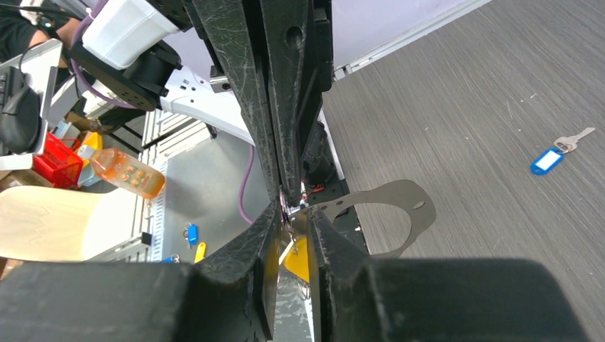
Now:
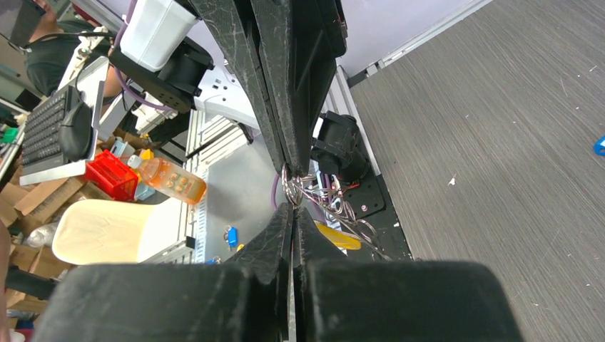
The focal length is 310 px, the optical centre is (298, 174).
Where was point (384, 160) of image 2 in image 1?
[348, 165]
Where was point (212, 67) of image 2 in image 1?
[180, 67]
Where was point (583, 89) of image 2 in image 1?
[525, 113]
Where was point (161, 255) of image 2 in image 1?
[113, 251]
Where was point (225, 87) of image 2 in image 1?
[194, 89]
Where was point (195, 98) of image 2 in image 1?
[162, 98]
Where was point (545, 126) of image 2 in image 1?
[493, 144]
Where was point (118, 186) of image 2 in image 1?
[58, 170]
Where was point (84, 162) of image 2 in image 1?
[31, 156]
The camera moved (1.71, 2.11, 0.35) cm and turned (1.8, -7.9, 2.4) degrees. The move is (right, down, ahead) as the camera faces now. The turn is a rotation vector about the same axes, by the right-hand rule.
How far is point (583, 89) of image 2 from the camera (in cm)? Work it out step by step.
In image 1: (525, 113)
Lens distortion: small
Corrected for the turn = (525, 113) rotated by (-1.8, 7.9, -2.4) degrees = (594, 105)
Shift in y = 105 - 89 = 16 px
Pixels from centre = 105 - 174 = -69 px
Depth = (focal length * move down - pixels from centre * move ahead) / shift = (310 * 2.11 - (-69) * 0.35) / 16 = (654.1 - (-24.15)) / 16 = 678.25 / 16 = 42.4 cm
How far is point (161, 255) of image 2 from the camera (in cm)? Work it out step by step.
In image 1: (113, 251)
Lens distortion: small
Corrected for the turn = (113, 251) rotated by (-1.8, 7.9, -2.4) degrees = (169, 262)
Shift in x = 169 - 161 = 8 px, too small to triangulate
Depth by eye: about 81.1 cm
